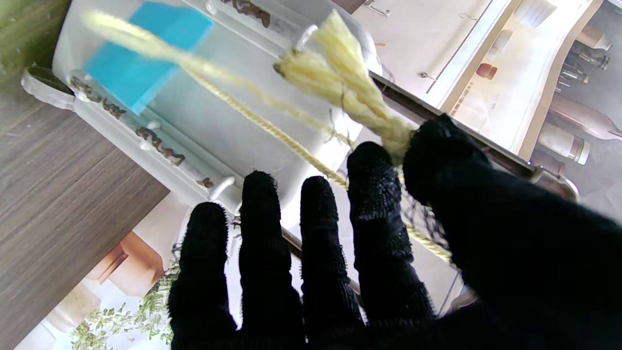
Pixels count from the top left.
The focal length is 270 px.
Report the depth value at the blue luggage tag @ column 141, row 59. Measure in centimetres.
20.8 centimetres
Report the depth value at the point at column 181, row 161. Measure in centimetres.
19.1 centimetres
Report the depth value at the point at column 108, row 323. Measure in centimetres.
47.6 centimetres
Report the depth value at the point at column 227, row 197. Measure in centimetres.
18.5 centimetres
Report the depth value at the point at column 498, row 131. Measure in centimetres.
55.6 centimetres
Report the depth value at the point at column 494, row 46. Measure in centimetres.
63.0 centimetres
